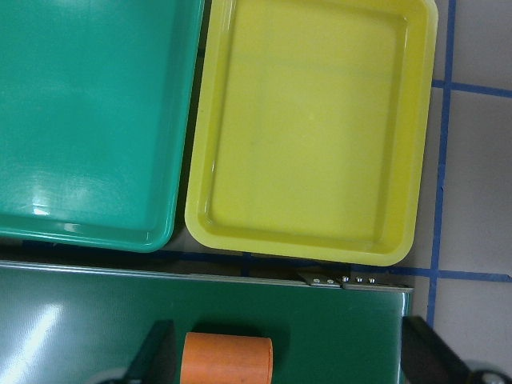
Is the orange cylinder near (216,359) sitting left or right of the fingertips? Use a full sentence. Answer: To grasp the orange cylinder near (216,359), the jaws have to slide left.
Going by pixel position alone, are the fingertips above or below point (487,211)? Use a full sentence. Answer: The fingertips appear below point (487,211) in the camera image.
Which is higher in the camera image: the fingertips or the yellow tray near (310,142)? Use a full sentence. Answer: The yellow tray near (310,142) is higher in the camera image.
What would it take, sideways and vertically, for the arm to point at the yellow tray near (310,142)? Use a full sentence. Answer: Aiming the tool tip at the yellow tray near (310,142) without moving forward requires 0.050 m to the right and 0.085 m up.
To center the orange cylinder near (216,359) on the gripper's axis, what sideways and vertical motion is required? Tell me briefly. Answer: Move 0.051 m to the left and 0.119 m down.
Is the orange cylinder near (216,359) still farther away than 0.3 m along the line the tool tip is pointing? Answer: No
